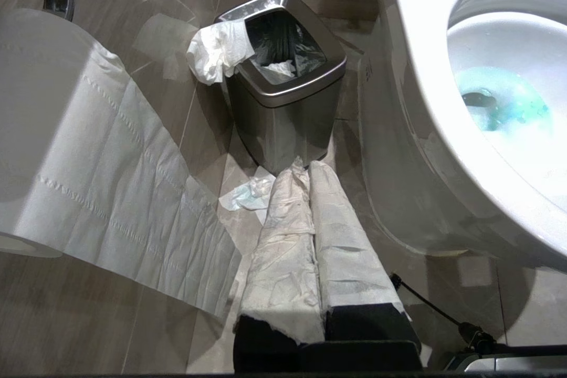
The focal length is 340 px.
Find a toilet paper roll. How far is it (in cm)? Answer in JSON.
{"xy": [63, 176], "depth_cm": 15.4}
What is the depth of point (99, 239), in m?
0.18
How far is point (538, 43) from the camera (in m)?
0.53
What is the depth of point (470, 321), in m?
0.70
